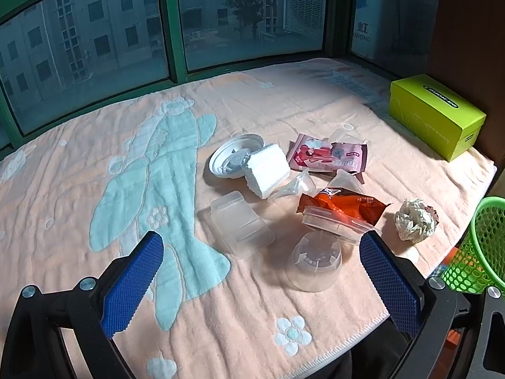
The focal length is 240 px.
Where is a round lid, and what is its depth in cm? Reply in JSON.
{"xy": [228, 161], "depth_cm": 39.7}
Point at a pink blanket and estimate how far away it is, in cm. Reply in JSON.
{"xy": [221, 331], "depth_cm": 20.3}
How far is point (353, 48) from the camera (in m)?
0.879
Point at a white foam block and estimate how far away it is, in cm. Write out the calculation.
Pixel: (267, 168)
Endpoints: (248, 186), (282, 151)
Size in the image = √((282 − 248)² + (186 − 151)²) = 49 px
Physical size ≈ 6.8 cm
Distance from the camera = focal length × physical size ÷ size in the image = 240 × 6.8 ÷ 49 = 33.3 cm
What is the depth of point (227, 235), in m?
0.296
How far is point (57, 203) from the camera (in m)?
0.328
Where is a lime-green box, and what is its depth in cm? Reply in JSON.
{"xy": [441, 118], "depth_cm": 36.7}
